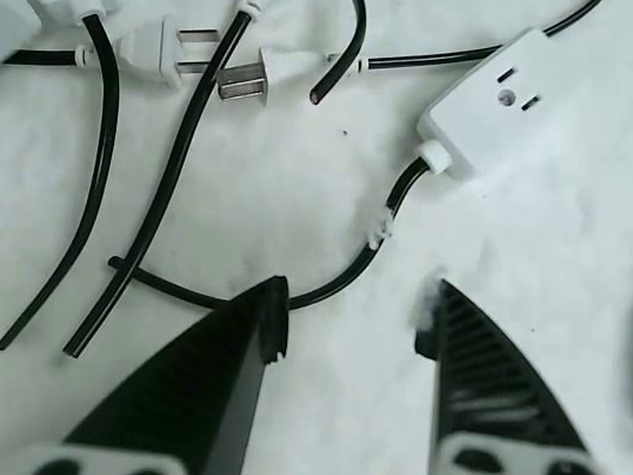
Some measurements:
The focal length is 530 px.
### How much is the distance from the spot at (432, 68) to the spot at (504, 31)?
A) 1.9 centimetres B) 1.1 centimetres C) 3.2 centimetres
C

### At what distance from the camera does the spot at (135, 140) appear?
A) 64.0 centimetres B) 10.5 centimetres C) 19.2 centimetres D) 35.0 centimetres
C

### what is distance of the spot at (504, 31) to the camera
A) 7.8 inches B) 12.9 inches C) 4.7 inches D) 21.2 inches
A

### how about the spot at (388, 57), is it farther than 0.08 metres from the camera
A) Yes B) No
A

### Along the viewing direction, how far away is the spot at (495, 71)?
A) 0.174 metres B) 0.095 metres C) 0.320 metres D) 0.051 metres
A

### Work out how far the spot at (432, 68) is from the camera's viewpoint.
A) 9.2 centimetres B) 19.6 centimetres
B

